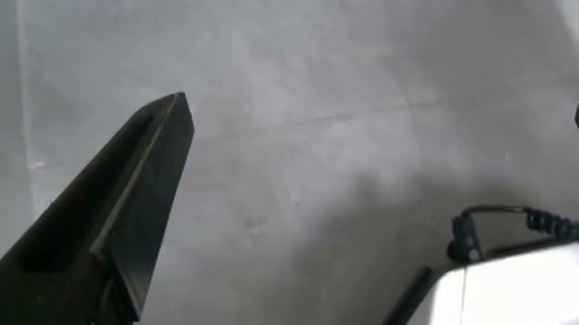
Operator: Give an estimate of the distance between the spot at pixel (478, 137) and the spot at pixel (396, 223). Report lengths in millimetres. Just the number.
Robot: 182
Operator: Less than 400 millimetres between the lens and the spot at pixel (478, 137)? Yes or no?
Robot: no
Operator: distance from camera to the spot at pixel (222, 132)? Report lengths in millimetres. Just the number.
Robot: 775
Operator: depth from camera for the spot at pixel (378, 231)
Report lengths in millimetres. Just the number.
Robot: 755
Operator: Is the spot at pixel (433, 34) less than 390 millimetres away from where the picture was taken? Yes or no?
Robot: no
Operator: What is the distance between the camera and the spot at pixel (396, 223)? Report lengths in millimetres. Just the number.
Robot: 757
